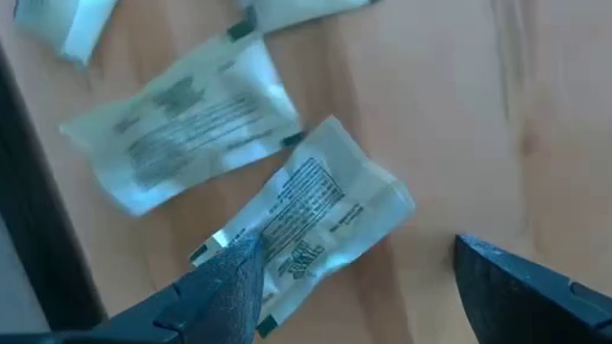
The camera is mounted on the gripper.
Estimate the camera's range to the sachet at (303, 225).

10.8 centimetres

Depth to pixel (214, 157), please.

10.9 centimetres

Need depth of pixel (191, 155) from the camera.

11.0 centimetres

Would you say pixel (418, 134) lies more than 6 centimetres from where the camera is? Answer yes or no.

Yes

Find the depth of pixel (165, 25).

10.6 centimetres

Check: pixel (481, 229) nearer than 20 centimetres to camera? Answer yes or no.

Yes

